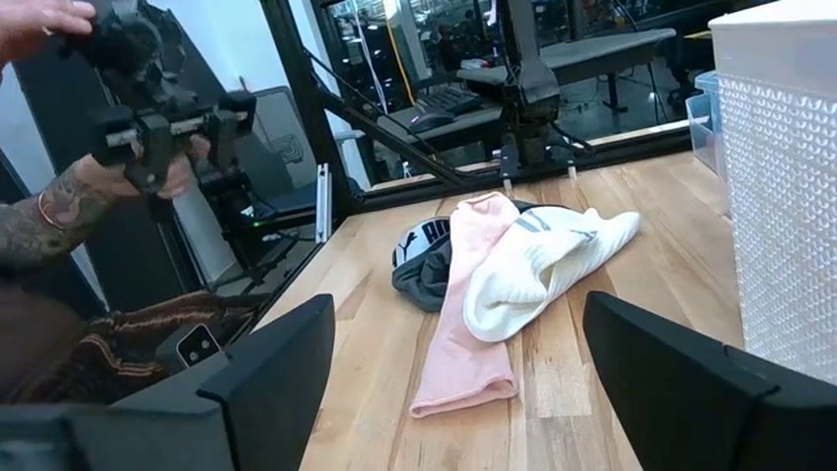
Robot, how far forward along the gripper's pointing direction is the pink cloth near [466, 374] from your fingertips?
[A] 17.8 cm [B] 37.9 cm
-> A
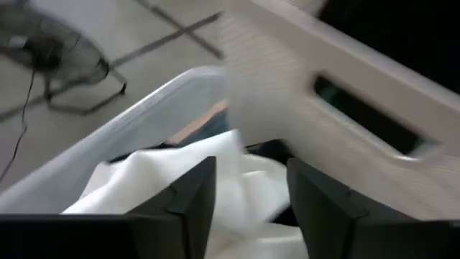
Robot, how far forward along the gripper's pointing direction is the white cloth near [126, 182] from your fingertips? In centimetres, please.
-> 1.1 cm
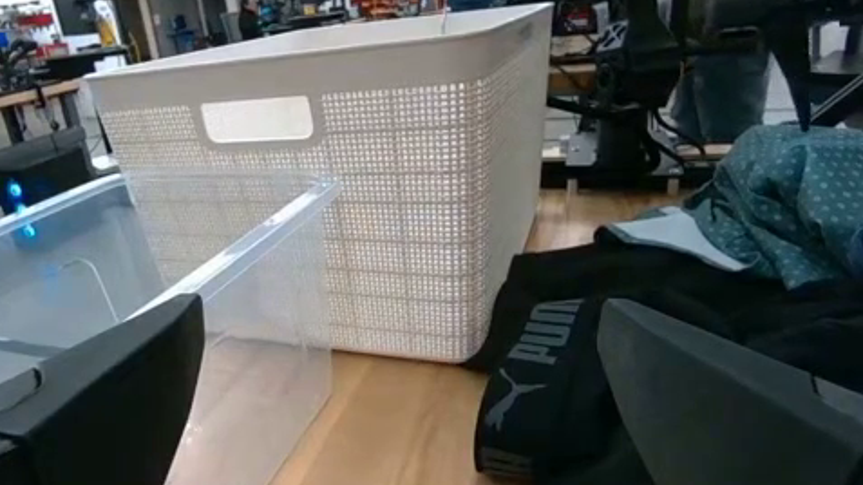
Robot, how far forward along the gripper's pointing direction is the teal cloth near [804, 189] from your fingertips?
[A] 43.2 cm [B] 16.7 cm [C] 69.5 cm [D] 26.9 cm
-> D
